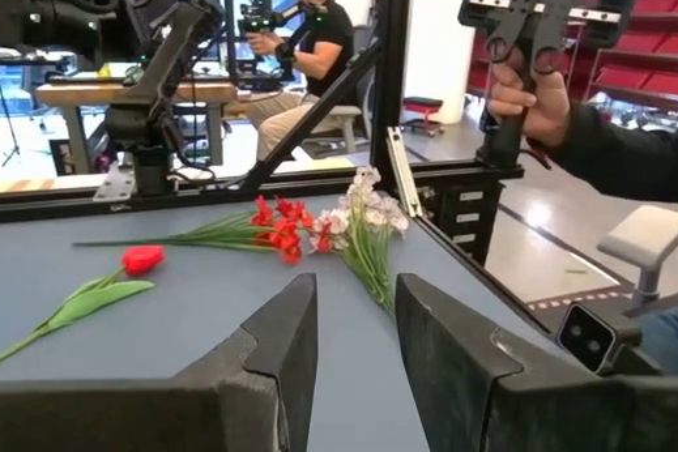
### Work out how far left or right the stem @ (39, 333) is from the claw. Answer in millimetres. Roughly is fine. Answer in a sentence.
I'd say 258 mm to the left.

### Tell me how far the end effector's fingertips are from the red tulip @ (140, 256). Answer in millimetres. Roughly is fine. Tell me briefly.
403 mm.

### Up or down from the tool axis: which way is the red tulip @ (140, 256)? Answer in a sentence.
It's down.

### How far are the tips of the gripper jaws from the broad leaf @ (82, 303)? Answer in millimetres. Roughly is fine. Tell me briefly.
Approximately 378 mm.

